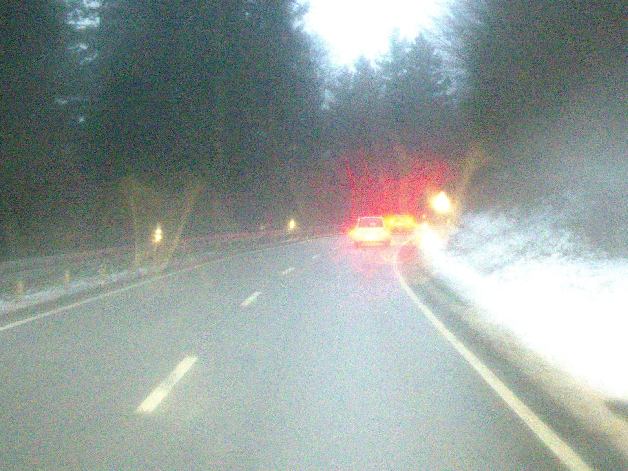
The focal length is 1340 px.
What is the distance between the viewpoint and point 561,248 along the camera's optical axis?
30.1 m

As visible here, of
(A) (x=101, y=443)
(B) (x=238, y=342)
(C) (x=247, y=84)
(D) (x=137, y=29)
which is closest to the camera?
(A) (x=101, y=443)

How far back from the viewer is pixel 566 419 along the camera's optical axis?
10094 millimetres

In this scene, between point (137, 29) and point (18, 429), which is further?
point (137, 29)

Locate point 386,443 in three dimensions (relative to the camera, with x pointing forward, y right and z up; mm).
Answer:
(9059, 489, -1392)

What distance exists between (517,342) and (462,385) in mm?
4024

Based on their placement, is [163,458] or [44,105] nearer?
[163,458]

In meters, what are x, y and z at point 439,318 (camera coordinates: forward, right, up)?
(20.41, 1.90, -1.24)

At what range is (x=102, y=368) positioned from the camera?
13.5m

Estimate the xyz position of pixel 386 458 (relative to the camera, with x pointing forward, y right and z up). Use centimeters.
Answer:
(860, 47, -142)

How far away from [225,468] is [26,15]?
34.2 metres

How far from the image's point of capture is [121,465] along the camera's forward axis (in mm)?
8231

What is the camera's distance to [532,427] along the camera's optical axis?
32.2ft

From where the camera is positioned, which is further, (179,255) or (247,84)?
(247,84)

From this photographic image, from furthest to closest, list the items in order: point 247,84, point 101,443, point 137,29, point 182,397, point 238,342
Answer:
point 247,84, point 137,29, point 238,342, point 182,397, point 101,443

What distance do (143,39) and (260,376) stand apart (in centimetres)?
2948

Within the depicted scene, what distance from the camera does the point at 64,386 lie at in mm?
12013

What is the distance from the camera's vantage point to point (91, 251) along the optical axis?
4372cm

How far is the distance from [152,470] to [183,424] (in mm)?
1845

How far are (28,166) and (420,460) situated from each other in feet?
106

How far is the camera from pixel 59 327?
722 inches

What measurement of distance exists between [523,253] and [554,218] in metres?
5.17

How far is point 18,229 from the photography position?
128 ft
